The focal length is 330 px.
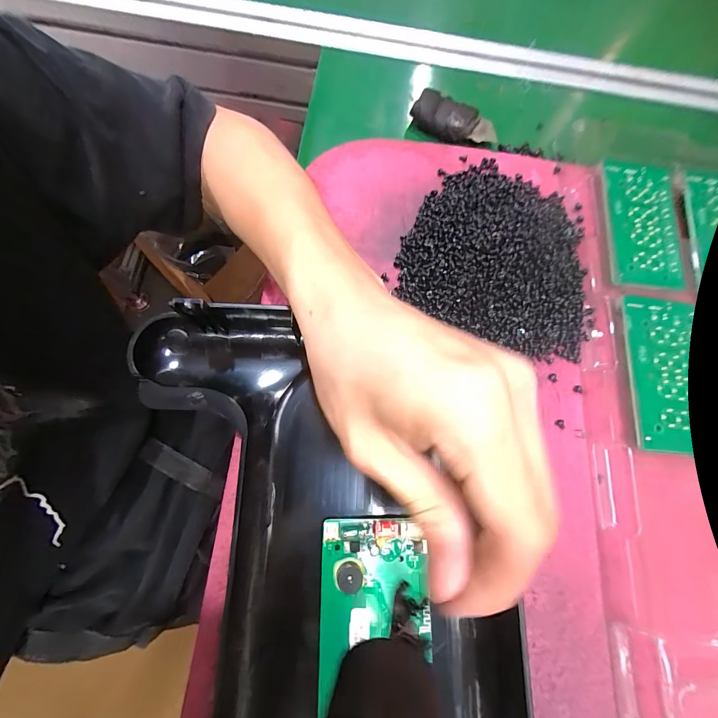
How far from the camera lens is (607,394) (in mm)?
225

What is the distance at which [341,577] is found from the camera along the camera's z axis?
182 millimetres

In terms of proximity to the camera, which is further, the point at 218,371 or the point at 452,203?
the point at 452,203

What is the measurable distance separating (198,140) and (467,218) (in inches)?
7.73

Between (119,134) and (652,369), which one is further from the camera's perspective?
(652,369)

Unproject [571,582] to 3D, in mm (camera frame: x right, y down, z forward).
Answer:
(127, 133, 198)

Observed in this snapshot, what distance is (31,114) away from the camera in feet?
0.56

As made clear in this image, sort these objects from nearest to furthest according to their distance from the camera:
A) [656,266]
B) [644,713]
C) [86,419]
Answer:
1. [644,713]
2. [656,266]
3. [86,419]

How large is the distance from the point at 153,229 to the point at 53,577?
300mm

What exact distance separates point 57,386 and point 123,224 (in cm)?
13.5

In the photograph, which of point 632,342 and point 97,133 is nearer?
point 97,133

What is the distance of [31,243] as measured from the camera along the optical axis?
0.20 meters

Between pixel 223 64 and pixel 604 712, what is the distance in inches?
23.04

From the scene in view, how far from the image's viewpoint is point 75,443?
27.9 centimetres

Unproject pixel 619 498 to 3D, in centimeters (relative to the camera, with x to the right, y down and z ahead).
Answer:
(16.3, 8.8, 20.8)

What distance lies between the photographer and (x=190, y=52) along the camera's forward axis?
331mm

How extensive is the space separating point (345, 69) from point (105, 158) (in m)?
0.23

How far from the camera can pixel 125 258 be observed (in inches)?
9.65

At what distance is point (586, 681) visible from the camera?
0.19 m

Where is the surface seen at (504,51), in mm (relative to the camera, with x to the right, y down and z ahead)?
(137, -290, 314)

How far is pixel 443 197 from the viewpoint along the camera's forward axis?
24.8 centimetres

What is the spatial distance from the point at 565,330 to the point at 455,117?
0.19 m

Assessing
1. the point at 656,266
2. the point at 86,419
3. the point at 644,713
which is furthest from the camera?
the point at 86,419
